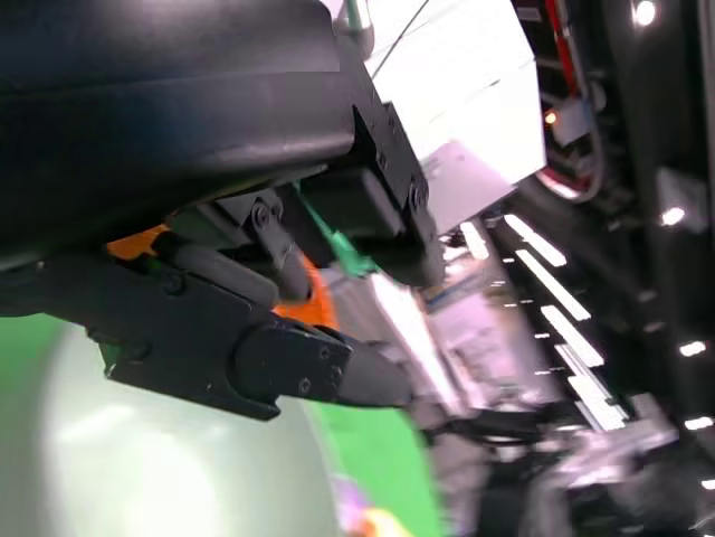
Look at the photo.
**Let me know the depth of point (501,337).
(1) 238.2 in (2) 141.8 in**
1

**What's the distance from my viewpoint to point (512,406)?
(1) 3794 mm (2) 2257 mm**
2

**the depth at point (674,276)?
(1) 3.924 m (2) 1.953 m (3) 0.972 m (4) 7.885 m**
1

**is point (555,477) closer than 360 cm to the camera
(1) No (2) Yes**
2

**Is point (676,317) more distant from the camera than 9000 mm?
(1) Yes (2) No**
2

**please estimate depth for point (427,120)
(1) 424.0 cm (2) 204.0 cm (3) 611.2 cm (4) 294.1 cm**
2

